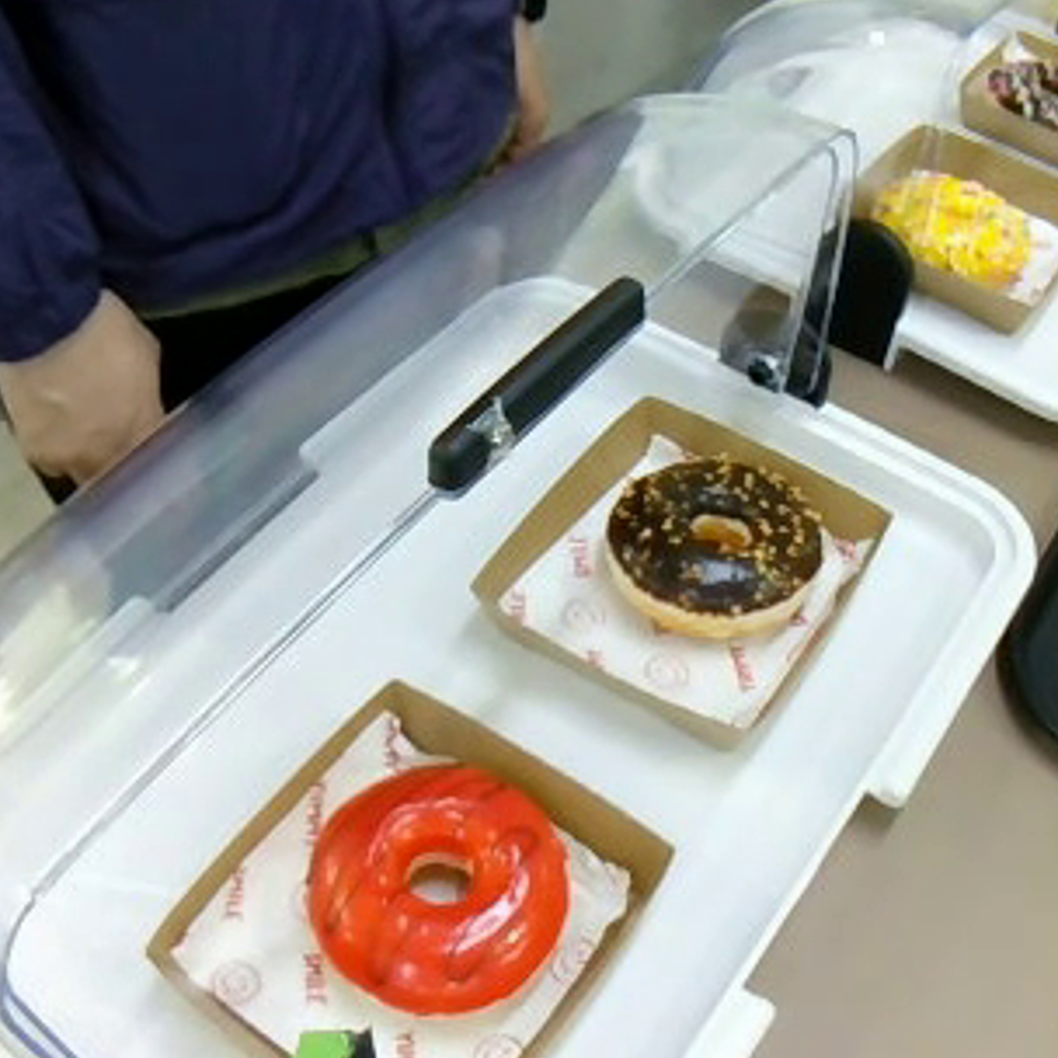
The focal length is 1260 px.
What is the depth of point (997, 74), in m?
0.805
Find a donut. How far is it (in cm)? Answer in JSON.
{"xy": [419, 955], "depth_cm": 40.5}
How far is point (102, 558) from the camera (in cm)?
31.2
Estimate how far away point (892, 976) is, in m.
0.459
